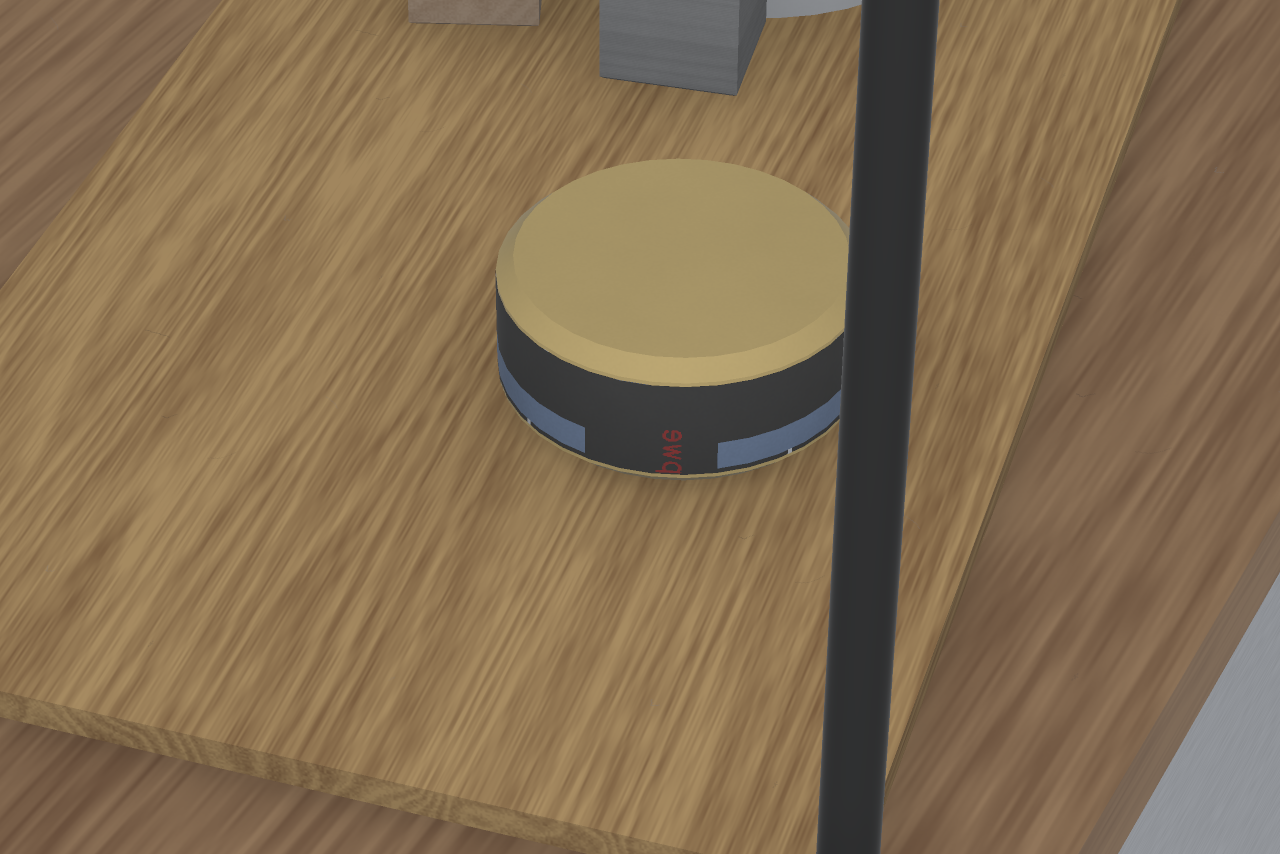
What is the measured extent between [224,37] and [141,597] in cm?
22.4

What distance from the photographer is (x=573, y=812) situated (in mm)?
723

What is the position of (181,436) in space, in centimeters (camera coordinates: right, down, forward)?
(-10.5, 0.2, 81.6)

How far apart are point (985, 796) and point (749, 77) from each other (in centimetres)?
26.2

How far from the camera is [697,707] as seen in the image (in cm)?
74.7

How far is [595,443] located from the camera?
2.622ft

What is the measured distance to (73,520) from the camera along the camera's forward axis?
793 millimetres

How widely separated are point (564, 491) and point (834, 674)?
149 mm

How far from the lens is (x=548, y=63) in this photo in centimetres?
93.9

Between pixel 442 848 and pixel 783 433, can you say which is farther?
pixel 783 433

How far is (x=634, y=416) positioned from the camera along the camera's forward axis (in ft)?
2.592

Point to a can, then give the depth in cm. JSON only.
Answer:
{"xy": [674, 318], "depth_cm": 79.4}

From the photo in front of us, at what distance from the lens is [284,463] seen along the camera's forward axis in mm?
809

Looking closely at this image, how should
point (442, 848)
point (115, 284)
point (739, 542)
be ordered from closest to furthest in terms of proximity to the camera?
point (442, 848) < point (739, 542) < point (115, 284)

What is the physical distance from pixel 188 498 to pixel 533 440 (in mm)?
80

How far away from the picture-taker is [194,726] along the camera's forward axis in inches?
29.20

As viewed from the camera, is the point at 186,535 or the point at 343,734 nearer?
the point at 343,734

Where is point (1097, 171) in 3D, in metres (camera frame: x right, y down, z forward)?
(0.116, -0.065, 0.901)
